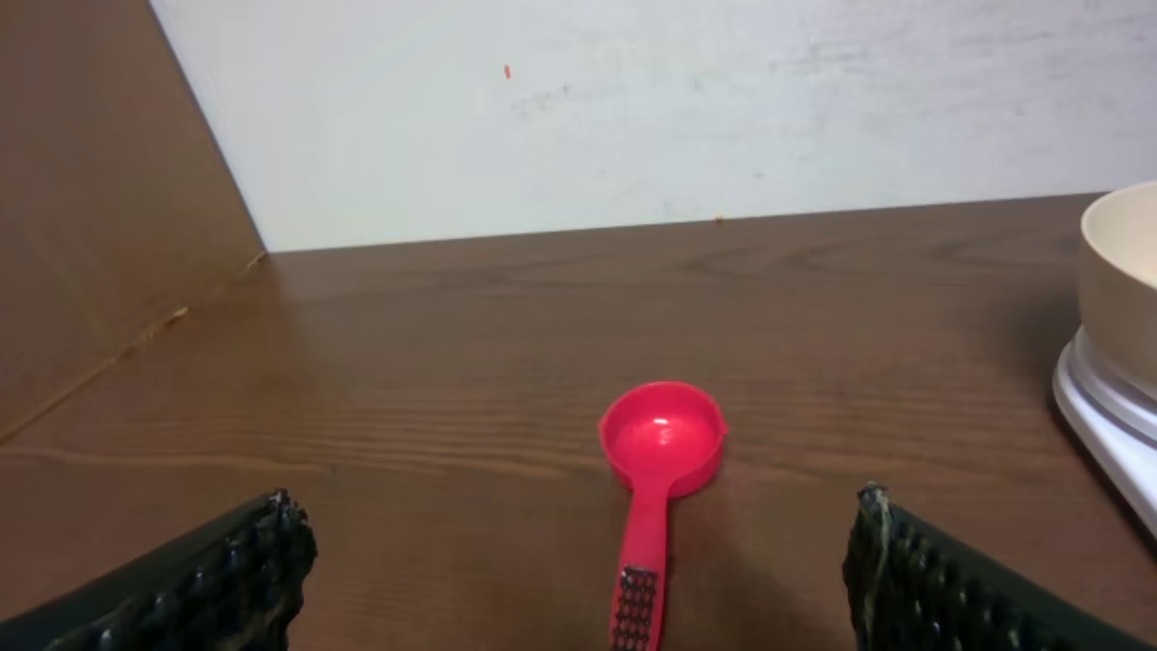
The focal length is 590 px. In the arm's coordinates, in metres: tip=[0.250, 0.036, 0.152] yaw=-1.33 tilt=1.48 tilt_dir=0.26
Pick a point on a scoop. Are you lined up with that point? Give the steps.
Scoop: pixel (660, 425)
Going straight down, the gripper lands: below the picture
Gap right in the picture ≈ 0.021 m
Gap up in the picture ≈ 0.190 m
Picture right, in the arm's axes = (cos(yaw), sin(yaw)) = (cos(-1.33), sin(-1.33)) = (0.238, -0.971)
Picture up, in the arm's axes = (-sin(yaw), cos(yaw)) = (0.971, 0.238)
Move = gap right × picture right + gap up × picture up = 0.021 × (0.238, -0.971) + 0.190 × (0.971, 0.238) = (0.189, 0.025) m
New position = tip + move = (0.250, 0.036) + (0.189, 0.025) = (0.439, 0.061) m
Distance to move = √(0.189² + 0.025²) = 0.191 m
Lined up (within 0.02 m)? 0.191 ≥ 0.02, so no
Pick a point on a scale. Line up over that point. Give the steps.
Scale: pixel (1107, 407)
Going straight down, the gripper lands: below the picture
Gap right in the picture ≈ 0.227 m
Gap up in the picture ≈ 0.149 m
Picture right, in the arm's axes = (cos(yaw), sin(yaw)) = (cos(-1.33), sin(-1.33)) = (0.238, -0.971)
Picture up, in the arm's axes = (-sin(yaw), cos(yaw)) = (0.971, 0.238)
Move = gap right × picture right + gap up × picture up = 0.227 × (0.238, -0.971) + 0.149 × (0.971, 0.238) = (0.199, -0.185) m
New position = tip + move = (0.250, 0.036) + (0.199, -0.185) = (0.449, -0.149) m
Distance to move = √(0.199² + (-0.185)²) = 0.272 m
Lined up before moving (within 0.02 m)? 0.272 ≥ 0.02, so no
